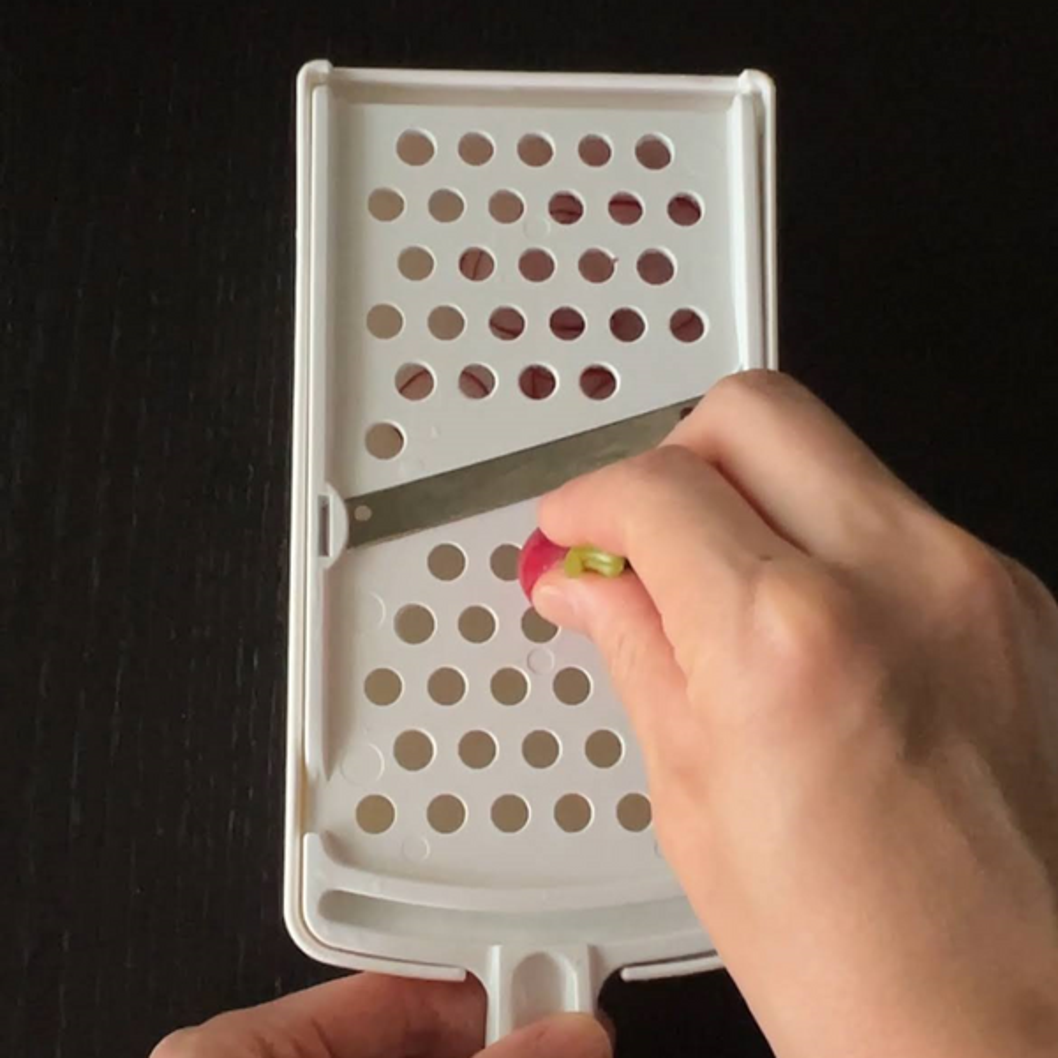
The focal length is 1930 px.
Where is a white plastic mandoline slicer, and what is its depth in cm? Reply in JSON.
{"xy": [434, 492], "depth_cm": 39.6}
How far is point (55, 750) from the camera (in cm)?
43.5
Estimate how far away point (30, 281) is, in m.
0.463
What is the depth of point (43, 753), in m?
0.435
